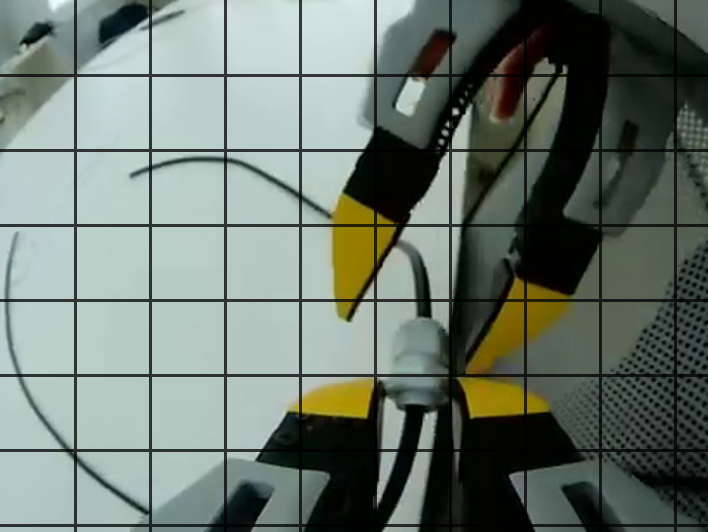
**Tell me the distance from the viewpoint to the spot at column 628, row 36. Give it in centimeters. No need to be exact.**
About 6 cm.

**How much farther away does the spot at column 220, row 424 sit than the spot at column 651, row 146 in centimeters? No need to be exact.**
About 19 cm.

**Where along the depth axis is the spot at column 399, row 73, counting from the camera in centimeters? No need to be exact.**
About 8 cm.

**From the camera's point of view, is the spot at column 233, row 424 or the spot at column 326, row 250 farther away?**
The spot at column 326, row 250.

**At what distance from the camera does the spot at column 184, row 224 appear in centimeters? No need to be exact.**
About 37 cm.

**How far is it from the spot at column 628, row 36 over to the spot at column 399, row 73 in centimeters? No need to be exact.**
About 6 cm.

